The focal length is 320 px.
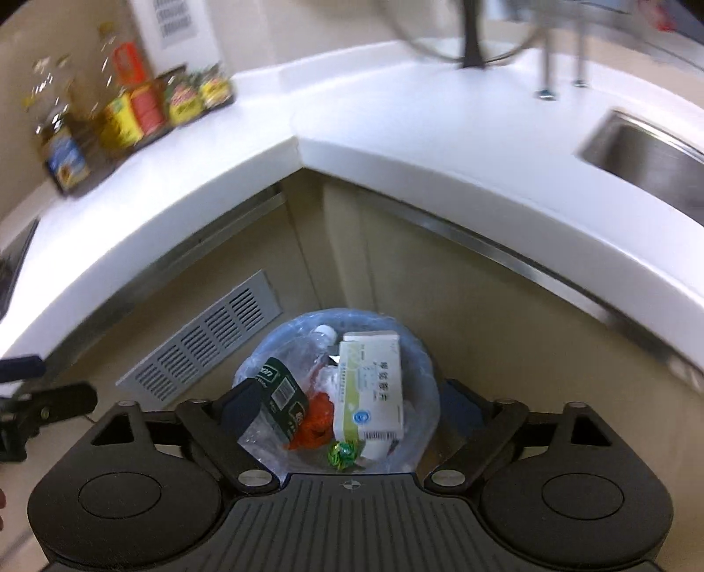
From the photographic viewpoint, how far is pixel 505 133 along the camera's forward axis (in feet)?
0.835

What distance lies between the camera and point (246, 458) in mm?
64

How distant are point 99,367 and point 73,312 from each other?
9.4 cm

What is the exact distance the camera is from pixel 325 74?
0.476 m

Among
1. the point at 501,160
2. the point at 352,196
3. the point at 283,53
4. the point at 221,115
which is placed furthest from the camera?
the point at 221,115

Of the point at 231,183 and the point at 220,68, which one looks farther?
the point at 220,68

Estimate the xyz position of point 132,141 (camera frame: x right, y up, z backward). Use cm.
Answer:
(-41.0, 30.7, -46.9)

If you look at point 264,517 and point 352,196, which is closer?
point 264,517

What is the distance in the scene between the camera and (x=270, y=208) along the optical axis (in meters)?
0.353

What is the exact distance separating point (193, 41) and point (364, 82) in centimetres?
38.8

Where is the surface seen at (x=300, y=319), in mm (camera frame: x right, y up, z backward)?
(-68, -21, -461)

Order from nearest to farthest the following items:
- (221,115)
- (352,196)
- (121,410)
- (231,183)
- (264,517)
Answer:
(264,517) → (121,410) → (231,183) → (352,196) → (221,115)

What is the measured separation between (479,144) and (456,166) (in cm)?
5.5

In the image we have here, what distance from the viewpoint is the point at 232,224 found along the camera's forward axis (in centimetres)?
33.0

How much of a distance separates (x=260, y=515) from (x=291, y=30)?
0.609 m

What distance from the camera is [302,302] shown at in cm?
46.3

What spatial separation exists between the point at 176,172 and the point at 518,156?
0.352 metres

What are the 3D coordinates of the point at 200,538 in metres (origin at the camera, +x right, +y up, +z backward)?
(-0.024, -0.038, -0.039)

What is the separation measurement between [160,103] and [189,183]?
388 mm

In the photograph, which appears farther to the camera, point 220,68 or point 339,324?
point 220,68

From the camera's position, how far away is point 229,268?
359mm

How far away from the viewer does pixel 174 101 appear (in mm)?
471

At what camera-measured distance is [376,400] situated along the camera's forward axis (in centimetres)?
37.6
